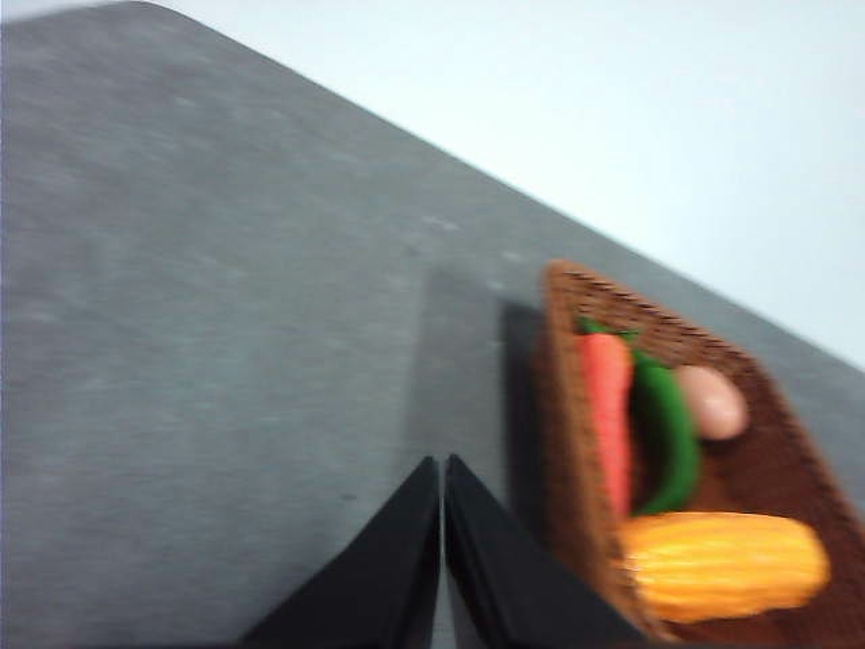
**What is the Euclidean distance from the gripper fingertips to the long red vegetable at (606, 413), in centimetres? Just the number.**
24.1

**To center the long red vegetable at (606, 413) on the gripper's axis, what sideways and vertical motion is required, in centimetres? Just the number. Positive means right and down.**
[9.1, 9.6]

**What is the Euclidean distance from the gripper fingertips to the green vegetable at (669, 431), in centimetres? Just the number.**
29.1

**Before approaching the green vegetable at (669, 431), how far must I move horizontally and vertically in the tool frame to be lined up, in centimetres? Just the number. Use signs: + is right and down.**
[13.8, 12.2]

